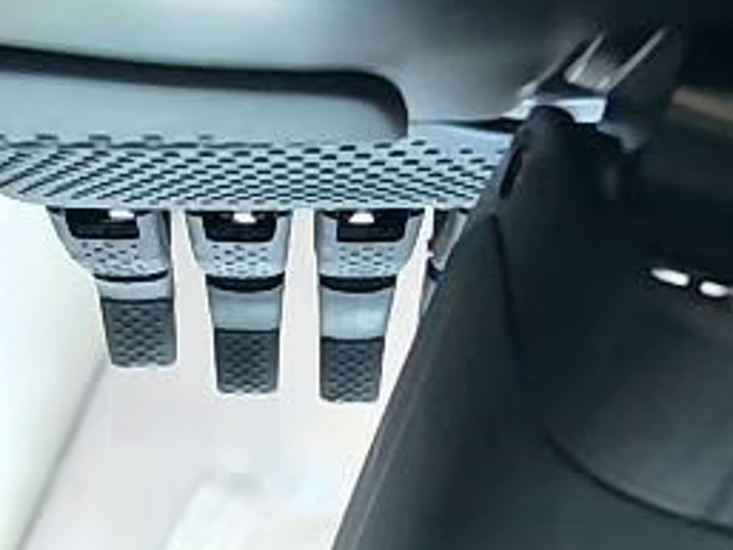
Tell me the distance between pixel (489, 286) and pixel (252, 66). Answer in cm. Around 2.2 centimeters.
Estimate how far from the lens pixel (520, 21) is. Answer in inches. Estimated at 2.3 inches.
